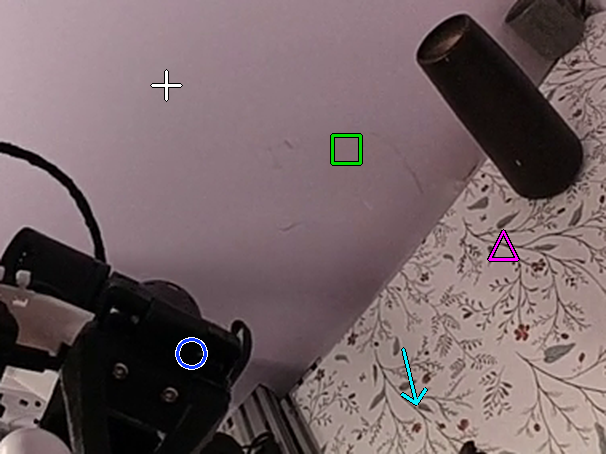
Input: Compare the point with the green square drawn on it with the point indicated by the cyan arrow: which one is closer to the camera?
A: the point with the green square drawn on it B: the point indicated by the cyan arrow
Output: B
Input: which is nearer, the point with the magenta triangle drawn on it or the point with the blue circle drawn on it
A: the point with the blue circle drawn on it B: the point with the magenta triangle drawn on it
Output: A
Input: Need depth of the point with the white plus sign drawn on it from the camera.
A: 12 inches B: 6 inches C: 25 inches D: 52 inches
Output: C
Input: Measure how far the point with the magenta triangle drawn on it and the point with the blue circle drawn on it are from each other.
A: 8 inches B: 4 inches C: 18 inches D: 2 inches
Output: C
